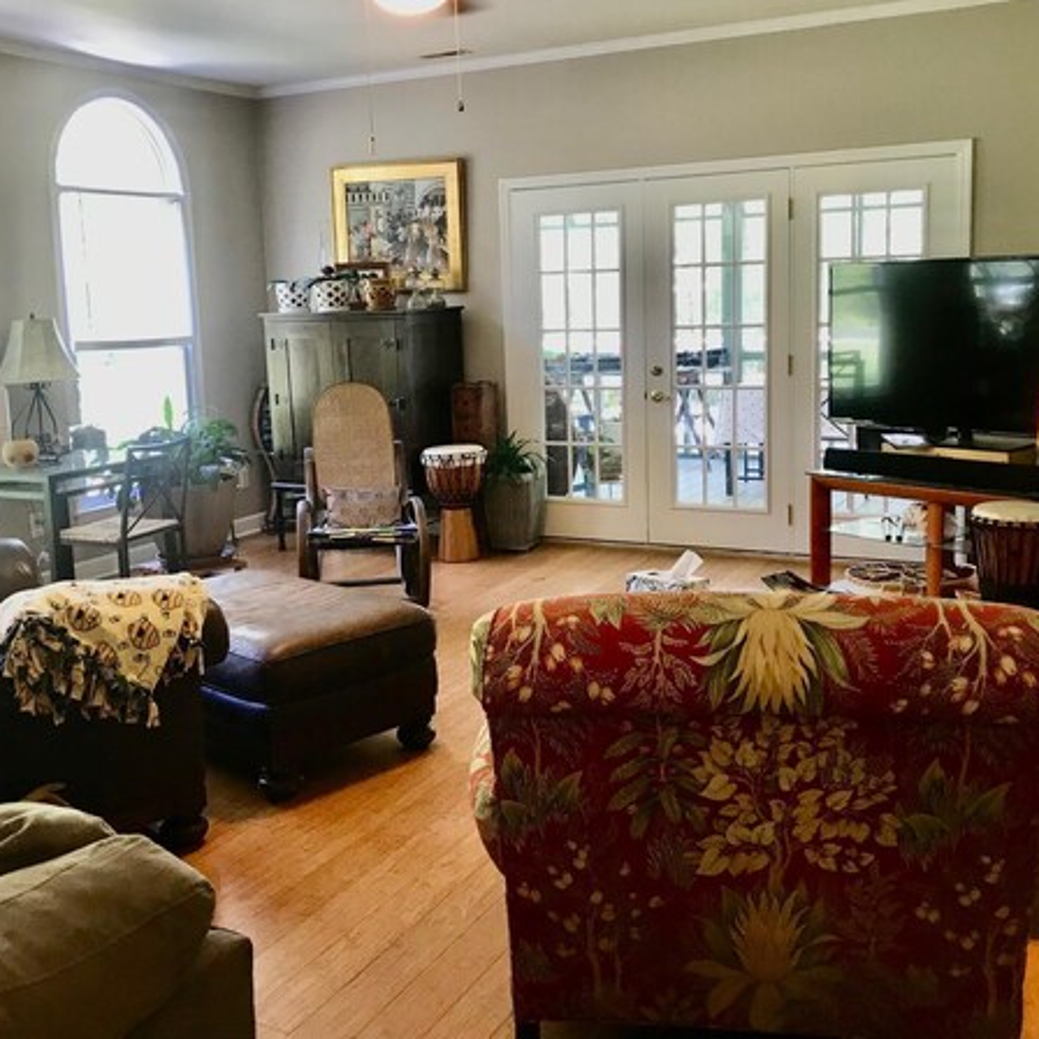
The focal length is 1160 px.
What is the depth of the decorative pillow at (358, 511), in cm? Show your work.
Edge pixels: (325, 507), (402, 507)
Actual size ≈ 36.1 cm
Size in pixels = 402 - 325 = 77 px
Depth = focal length * actual size / size in pixels = 1160 * 36.1 / 77 = 543.8 cm
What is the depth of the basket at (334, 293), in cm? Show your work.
Edge pixels: (308, 295), (355, 295)
Actual size ≈ 25.5 cm
Size in pixels = 355 - 308 = 47 px
Depth = focal length * actual size / size in pixels = 1160 * 25.5 / 47 = 629.4 cm
